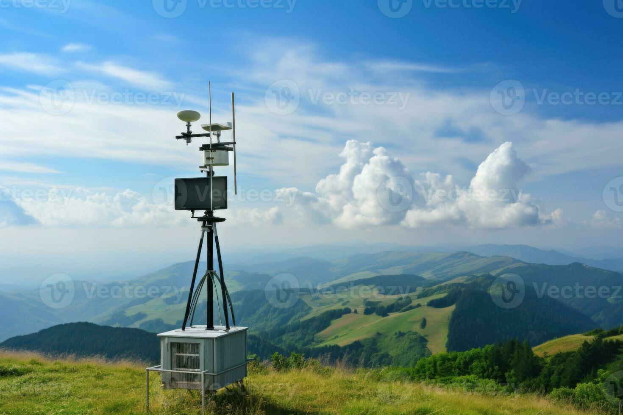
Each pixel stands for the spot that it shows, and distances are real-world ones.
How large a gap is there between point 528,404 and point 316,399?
601cm

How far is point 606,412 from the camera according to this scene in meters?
12.4

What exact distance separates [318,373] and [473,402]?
5802 millimetres

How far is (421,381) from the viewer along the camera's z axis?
1839cm

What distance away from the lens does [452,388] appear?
15023 mm

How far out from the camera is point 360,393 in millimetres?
12711

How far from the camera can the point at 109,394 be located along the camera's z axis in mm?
12070

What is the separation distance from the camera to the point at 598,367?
46.5 metres

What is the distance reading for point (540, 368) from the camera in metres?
53.3

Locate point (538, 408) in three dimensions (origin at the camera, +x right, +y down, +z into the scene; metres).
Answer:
(6.16, 5.46, 11.59)

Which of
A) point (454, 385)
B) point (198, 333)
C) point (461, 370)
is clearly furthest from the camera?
point (461, 370)

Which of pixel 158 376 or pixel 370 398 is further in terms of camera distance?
pixel 158 376

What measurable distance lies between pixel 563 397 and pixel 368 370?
745cm

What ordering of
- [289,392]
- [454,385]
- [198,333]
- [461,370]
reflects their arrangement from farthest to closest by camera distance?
[461,370]
[454,385]
[289,392]
[198,333]

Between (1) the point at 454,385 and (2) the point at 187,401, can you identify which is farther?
(1) the point at 454,385

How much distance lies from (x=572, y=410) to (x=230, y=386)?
9.46 m

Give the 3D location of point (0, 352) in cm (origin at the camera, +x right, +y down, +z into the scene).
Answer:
(-1370, 641, 1877)

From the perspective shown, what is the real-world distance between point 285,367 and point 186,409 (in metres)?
6.74

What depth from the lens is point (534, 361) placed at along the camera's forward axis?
5319 cm

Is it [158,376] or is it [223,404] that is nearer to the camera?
[223,404]

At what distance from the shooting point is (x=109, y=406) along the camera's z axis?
35.1 feet

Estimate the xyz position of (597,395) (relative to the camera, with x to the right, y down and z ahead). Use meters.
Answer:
(11.15, 7.32, 16.61)

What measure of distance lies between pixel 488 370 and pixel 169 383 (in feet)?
155
